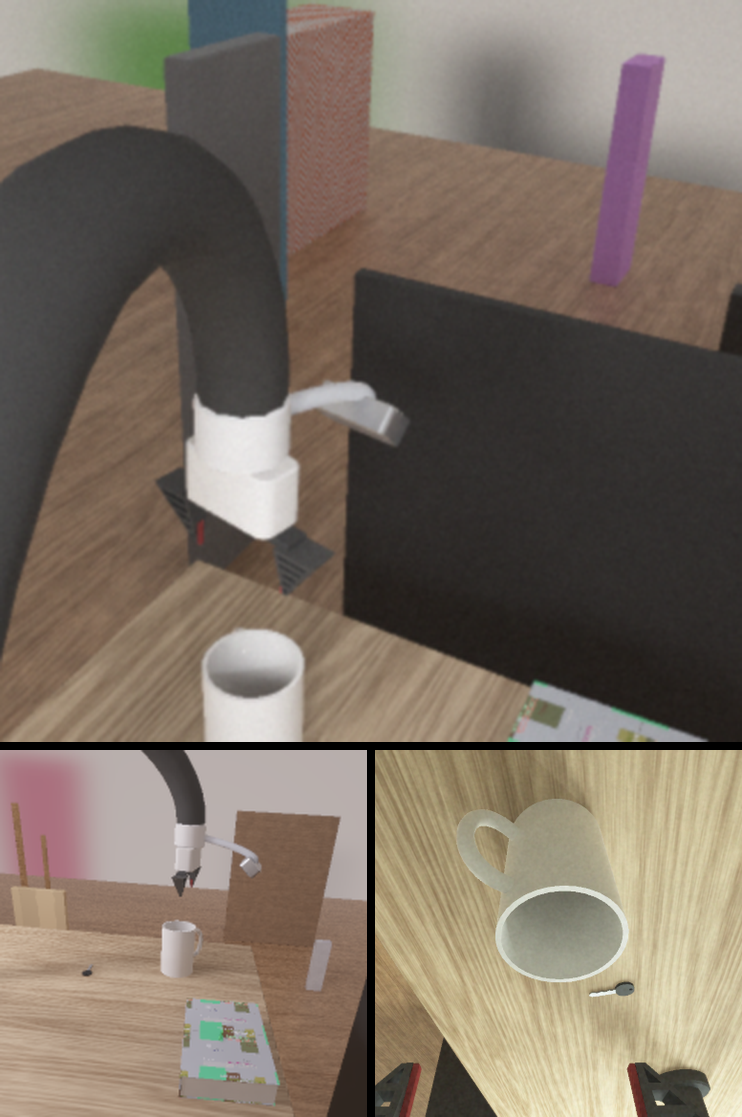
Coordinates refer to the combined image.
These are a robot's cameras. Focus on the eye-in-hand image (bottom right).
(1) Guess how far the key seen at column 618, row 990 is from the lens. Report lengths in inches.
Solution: Roughly 15.2 inches.
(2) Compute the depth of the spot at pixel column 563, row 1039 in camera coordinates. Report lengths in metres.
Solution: Roughly 0.463 metres.
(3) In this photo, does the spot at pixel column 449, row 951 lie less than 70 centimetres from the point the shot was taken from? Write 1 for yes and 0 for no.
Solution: 1
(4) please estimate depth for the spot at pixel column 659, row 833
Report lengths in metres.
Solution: Roughly 0.261 metres.
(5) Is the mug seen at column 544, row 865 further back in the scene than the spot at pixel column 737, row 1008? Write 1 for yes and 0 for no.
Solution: 0
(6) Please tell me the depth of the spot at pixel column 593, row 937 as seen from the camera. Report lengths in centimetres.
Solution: Roughly 22.1 centimetres.
